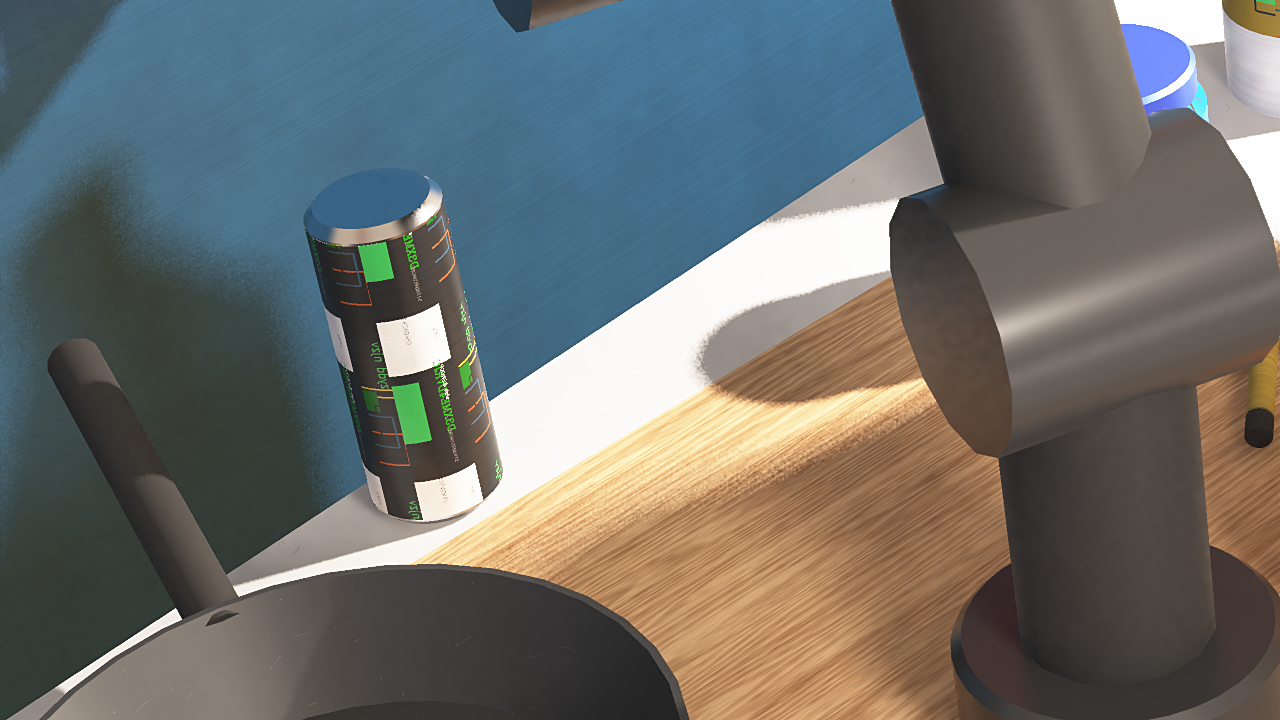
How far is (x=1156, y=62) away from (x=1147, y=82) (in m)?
0.016

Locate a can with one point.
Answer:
(404,344)

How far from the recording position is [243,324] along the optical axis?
1565 millimetres

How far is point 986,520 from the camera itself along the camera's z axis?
1.202 meters

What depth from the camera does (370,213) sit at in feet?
3.927

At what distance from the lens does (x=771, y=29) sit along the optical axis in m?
1.772

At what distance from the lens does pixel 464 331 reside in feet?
4.028

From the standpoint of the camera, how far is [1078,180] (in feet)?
3.192

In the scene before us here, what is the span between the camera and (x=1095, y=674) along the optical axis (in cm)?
105.4

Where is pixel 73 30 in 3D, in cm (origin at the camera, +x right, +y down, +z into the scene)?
(-25.3, -14.7, 144.4)

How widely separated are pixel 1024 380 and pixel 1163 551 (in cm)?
10.0

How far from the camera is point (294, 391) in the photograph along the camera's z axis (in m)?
1.601

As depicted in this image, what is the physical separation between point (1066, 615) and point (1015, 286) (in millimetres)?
136

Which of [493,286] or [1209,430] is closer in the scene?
[1209,430]

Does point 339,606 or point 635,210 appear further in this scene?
point 635,210

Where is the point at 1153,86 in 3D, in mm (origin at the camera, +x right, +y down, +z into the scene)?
(200, -107, 1262)

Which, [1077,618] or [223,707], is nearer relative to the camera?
[1077,618]

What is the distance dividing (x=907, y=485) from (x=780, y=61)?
1.955 feet
